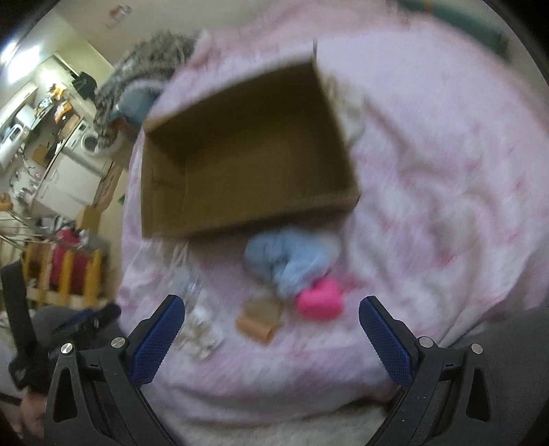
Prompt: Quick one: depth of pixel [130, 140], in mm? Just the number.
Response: 541

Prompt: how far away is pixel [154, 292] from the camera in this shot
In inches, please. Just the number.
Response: 13.1

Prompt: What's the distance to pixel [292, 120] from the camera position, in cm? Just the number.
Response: 29.4

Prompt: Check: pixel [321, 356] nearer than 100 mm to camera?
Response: Nope

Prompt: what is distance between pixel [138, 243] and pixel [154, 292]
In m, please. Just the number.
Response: 0.155

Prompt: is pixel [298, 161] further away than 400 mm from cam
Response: Nope

